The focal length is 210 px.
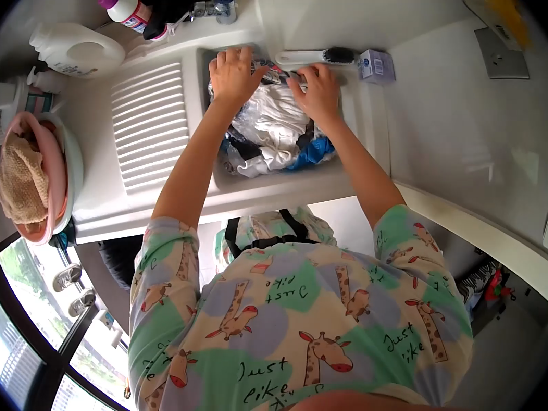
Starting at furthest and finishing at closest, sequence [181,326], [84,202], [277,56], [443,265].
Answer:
[84,202], [277,56], [443,265], [181,326]

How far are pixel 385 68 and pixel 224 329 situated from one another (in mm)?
565

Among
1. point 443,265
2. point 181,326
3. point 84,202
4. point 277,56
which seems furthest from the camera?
point 84,202

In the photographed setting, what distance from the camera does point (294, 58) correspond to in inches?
15.38

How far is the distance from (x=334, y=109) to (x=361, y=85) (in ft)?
0.523

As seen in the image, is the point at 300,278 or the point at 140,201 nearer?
the point at 300,278

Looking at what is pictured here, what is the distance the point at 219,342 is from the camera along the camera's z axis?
169 millimetres

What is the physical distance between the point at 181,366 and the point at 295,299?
14.4cm

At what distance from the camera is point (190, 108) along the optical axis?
0.432m

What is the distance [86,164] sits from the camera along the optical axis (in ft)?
1.338

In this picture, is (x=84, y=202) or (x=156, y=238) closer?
(x=156, y=238)

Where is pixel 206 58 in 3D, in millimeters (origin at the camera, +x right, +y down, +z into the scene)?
(-177, -392, 439)

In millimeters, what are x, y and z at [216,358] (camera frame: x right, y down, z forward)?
(-52, 141, 151)

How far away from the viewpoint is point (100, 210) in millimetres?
452

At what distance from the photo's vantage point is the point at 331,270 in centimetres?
25.8

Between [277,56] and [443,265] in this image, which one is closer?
[443,265]

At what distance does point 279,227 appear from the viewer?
477mm

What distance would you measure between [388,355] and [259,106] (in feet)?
1.731

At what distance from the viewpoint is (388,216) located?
0.313 metres

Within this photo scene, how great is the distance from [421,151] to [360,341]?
43.5 cm

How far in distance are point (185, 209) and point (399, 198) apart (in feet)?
1.199

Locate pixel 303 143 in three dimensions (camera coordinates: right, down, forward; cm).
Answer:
(7.6, -16.2, 53.0)

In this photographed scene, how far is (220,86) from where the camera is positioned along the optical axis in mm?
340
